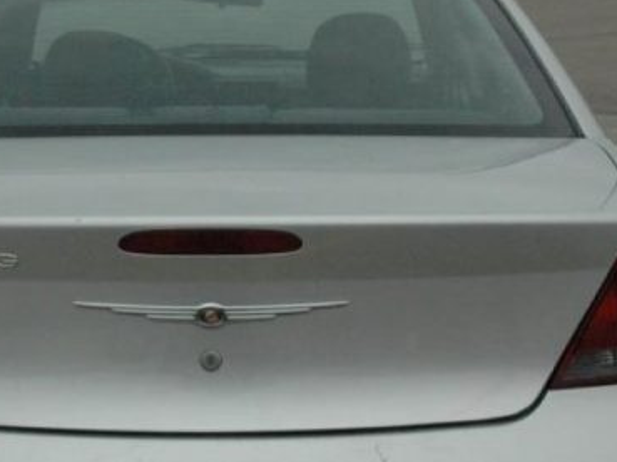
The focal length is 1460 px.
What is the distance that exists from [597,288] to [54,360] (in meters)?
0.88

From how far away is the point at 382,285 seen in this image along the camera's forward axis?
2275 mm

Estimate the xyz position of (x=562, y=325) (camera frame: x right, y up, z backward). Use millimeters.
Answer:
(408, -153, -2364)

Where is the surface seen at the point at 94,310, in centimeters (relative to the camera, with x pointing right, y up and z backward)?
(-33, -12, -225)

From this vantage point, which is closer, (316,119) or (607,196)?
(607,196)

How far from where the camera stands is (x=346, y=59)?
327 cm

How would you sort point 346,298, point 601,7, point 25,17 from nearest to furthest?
point 346,298 → point 25,17 → point 601,7

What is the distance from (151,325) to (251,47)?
5.49ft

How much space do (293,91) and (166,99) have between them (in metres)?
0.27

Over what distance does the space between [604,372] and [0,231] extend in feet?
3.27

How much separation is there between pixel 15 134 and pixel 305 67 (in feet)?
2.44

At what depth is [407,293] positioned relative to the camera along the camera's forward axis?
228 cm

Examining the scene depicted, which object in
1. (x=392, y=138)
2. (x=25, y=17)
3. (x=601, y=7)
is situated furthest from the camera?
(x=601, y=7)

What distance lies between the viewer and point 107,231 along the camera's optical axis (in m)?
2.23

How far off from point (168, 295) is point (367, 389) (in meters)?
0.34

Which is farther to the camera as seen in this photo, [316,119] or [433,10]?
[433,10]

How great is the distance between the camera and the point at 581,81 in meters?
14.5

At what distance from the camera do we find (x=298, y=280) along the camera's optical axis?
225cm

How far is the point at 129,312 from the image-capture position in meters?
2.24

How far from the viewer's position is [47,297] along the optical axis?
2253 millimetres

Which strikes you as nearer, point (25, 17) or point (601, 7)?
point (25, 17)

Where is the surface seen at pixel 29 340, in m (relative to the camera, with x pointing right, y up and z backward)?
(-0.44, -0.17, -2.26)

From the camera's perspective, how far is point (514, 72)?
3.30m
